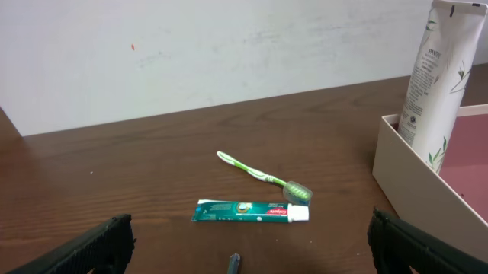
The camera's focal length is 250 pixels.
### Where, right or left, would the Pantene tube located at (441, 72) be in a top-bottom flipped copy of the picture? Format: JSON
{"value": "right"}

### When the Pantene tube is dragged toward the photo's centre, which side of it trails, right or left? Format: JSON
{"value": "right"}

